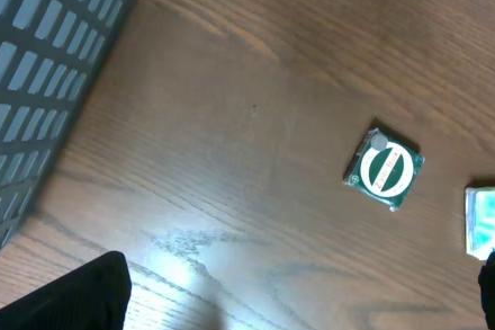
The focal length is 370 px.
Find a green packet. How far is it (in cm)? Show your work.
Position in the image: (385, 166)
Edge pixels: (357, 153), (410, 184)
Size in the image = √((410 − 357)² + (184 − 153)²) = 61 px
True size ≈ 6.5 cm
Distance = focal length × true size / size in the image = 370 × 6.5 / 61 = 39.4 cm
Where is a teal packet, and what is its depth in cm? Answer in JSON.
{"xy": [493, 204], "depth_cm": 39.5}
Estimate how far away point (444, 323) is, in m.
0.408
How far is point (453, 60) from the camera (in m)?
0.413
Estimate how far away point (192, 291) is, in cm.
37.7
